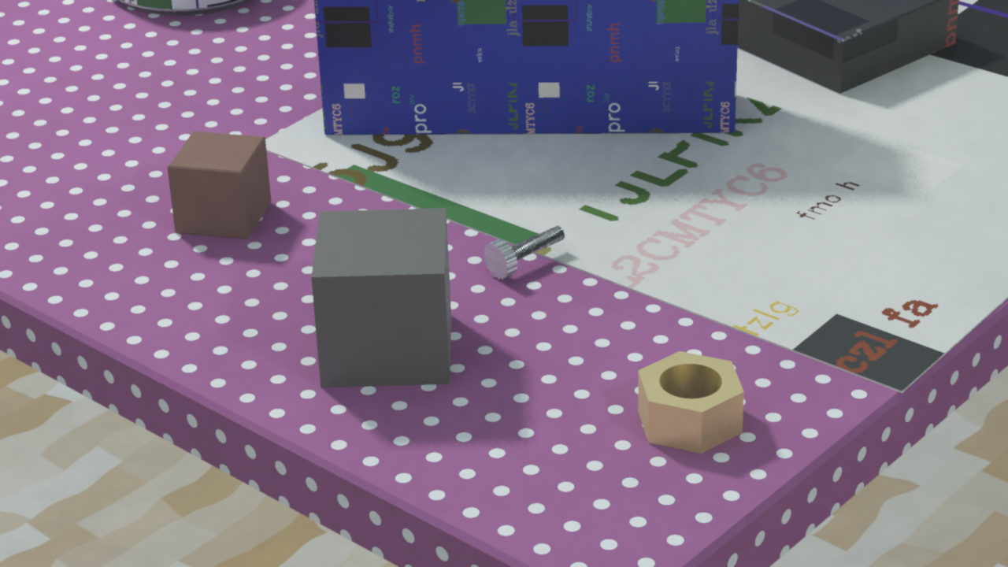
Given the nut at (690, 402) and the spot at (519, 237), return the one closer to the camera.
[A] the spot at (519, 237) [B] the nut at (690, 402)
B
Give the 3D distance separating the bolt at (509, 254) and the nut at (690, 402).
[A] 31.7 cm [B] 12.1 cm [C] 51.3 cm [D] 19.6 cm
B
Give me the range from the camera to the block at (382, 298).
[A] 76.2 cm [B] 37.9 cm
A
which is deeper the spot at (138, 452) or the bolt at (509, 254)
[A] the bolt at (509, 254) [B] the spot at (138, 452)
B
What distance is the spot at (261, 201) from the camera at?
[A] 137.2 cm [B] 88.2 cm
B
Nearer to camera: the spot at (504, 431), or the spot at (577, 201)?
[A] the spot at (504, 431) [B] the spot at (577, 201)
A
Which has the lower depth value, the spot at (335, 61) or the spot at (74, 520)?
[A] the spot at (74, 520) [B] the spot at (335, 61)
B
